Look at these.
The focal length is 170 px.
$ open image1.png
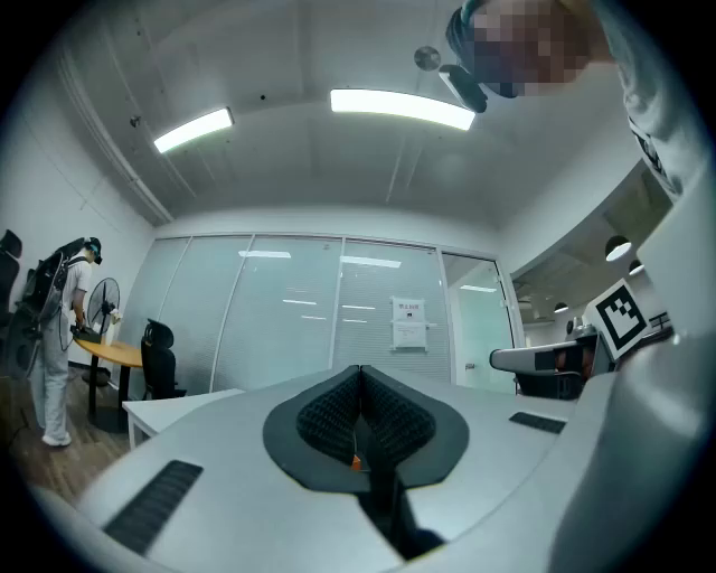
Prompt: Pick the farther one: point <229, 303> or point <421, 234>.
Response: Point <421, 234>.

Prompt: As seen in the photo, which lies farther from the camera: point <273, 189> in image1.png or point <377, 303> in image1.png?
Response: Point <273, 189> in image1.png.

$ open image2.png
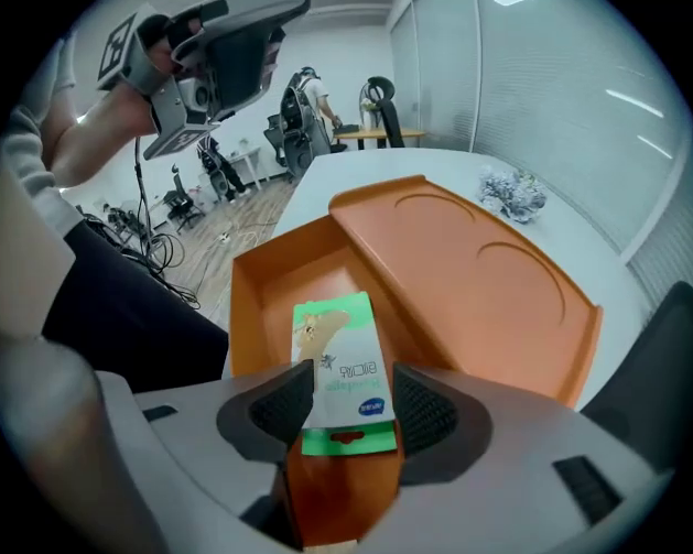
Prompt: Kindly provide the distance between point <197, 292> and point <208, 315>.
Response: About 0.43 metres.

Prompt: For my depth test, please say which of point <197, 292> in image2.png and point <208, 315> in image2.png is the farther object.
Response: Point <197, 292> in image2.png.

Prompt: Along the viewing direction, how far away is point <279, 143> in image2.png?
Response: About 2.53 metres.

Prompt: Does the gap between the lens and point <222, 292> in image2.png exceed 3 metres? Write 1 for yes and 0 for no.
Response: 0

